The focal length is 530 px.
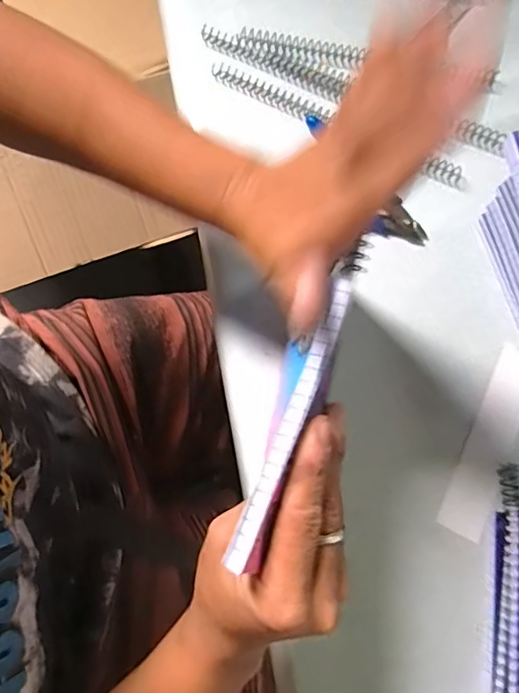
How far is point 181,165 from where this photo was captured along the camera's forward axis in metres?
0.275

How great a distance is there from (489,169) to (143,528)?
39.8 cm

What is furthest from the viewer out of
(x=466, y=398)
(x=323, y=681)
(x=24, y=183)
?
(x=24, y=183)

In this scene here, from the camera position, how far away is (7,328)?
1.459ft

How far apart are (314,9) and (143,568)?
0.477m

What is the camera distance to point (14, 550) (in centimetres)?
25.9

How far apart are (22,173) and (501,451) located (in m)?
0.506

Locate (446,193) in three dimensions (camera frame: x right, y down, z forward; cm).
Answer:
(14.1, -12.1, 42.0)

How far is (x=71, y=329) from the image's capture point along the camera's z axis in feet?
1.622

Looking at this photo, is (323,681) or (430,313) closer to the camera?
(323,681)

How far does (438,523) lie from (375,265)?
7.05 inches

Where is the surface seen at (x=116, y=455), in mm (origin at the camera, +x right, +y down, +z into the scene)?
(-125, 89, 454)

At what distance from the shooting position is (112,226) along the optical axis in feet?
1.876

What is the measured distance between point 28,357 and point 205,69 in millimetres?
282

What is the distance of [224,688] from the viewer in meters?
0.284

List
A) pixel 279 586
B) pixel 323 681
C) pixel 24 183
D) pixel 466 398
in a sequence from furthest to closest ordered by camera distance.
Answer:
1. pixel 24 183
2. pixel 466 398
3. pixel 323 681
4. pixel 279 586

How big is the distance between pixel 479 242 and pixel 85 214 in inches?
15.40

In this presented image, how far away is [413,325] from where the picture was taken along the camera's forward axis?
0.394 meters

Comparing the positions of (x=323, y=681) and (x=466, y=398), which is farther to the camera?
(x=466, y=398)

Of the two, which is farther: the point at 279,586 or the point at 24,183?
the point at 24,183

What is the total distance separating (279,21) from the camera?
426 millimetres

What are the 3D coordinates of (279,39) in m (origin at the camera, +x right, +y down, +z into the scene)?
(0.015, -0.253, 0.419)

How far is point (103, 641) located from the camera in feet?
1.355
